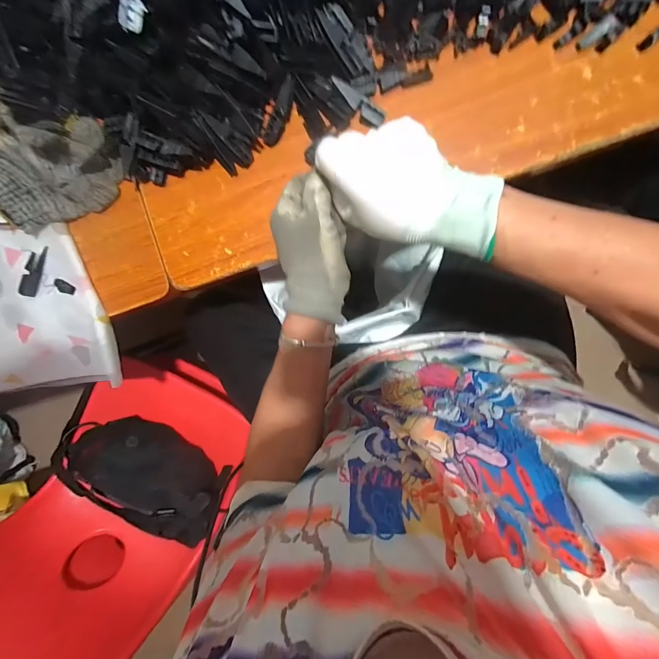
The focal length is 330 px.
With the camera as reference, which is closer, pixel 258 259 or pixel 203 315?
pixel 258 259

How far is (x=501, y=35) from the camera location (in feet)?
1.095

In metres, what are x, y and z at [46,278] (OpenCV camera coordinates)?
(-0.357, -0.065, 0.422)

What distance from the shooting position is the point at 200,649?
205 mm

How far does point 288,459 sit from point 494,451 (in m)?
0.196

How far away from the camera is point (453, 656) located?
0.475 ft

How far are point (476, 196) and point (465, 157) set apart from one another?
15.0 centimetres

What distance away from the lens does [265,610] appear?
20.3 centimetres

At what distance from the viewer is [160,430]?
0.598 meters

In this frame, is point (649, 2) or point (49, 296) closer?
point (649, 2)

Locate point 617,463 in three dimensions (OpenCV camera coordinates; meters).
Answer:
(0.158, 0.073, 0.184)

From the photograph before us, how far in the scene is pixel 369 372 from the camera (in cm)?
41.9

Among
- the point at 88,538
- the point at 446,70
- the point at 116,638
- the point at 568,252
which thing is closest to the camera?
the point at 568,252

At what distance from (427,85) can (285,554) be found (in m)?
0.451

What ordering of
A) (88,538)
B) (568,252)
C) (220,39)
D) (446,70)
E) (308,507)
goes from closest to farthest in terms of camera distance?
(568,252)
(308,507)
(220,39)
(446,70)
(88,538)

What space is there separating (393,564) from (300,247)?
23.4 centimetres

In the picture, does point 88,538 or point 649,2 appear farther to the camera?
point 88,538

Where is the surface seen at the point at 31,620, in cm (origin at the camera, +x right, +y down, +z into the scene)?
(-43.6, 42.5, 48.9)

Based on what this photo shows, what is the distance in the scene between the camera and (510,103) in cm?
34.7

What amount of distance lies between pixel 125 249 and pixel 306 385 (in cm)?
29.0

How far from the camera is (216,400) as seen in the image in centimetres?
67.5

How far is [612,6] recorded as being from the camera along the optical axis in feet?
1.062

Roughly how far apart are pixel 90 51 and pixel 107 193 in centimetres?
13.4
